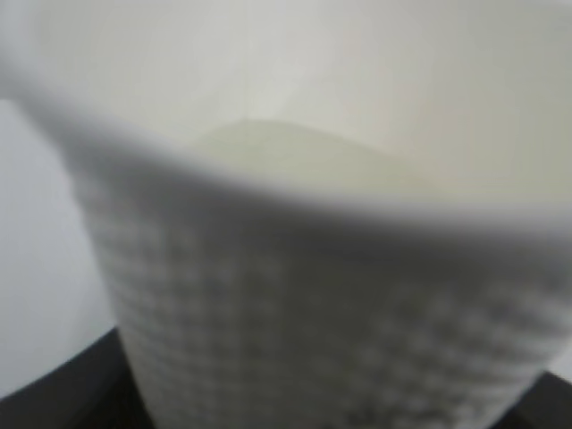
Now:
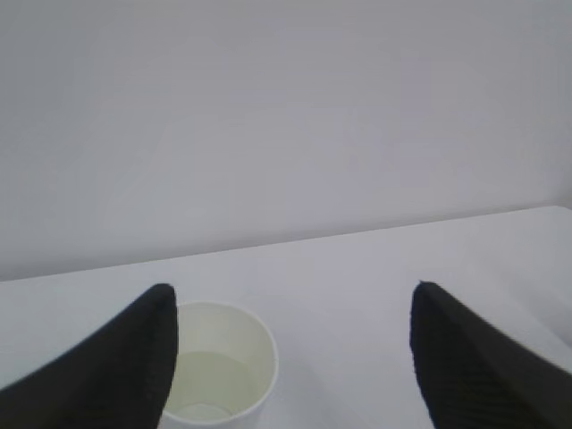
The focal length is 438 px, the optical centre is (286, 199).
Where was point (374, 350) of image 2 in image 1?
out of view
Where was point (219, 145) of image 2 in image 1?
out of view
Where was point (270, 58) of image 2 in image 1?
out of view
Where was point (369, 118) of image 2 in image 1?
out of view
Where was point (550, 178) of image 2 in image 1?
out of view
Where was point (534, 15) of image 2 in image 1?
out of view
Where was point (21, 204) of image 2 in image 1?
out of view
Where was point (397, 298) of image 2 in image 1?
out of view
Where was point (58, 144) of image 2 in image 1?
out of view
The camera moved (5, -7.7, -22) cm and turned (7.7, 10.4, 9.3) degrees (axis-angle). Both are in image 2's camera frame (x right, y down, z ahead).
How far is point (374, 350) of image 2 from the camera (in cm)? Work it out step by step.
Same point in image 1: out of view, so can't triangulate
Depth: about 44.1 cm
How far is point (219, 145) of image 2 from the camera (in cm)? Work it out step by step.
Same point in image 1: out of view, so can't triangulate
Depth: about 48.5 cm
